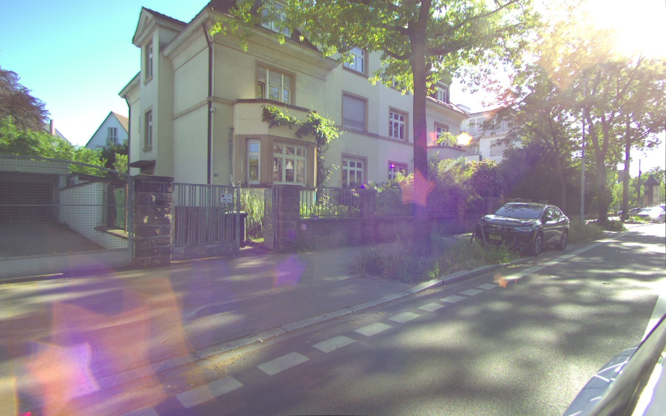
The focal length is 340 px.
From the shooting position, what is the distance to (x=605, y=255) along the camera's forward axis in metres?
10.6

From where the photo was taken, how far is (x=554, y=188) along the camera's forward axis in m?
26.5

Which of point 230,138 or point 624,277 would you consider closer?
point 624,277

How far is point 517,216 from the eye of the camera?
11.1 m

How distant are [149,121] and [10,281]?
13311mm

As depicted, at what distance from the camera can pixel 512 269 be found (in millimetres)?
8345

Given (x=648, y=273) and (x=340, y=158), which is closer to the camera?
(x=648, y=273)

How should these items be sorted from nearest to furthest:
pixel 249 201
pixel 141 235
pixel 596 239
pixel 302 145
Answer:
pixel 141 235
pixel 249 201
pixel 302 145
pixel 596 239

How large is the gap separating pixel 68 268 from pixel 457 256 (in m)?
8.11

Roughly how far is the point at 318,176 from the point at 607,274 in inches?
457

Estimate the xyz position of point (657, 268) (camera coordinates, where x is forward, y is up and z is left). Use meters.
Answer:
(8.43, -1.52, -8.04)

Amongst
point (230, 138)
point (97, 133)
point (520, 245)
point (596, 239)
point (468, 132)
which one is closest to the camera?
point (520, 245)

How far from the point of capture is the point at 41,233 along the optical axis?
12.1 metres

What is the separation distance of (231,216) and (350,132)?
11230 millimetres

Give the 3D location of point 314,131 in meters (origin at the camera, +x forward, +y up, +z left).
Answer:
(14.66, 2.99, 0.58)

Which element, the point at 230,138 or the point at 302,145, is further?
the point at 302,145

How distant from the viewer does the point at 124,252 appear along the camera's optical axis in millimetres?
6834

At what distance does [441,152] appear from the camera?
23.1 m

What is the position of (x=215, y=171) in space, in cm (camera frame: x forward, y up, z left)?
(1320, 122, 432)

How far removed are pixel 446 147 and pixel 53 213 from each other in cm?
2342

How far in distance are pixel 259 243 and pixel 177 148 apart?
785 centimetres

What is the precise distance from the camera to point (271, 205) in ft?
31.9

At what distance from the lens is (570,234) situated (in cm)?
1457
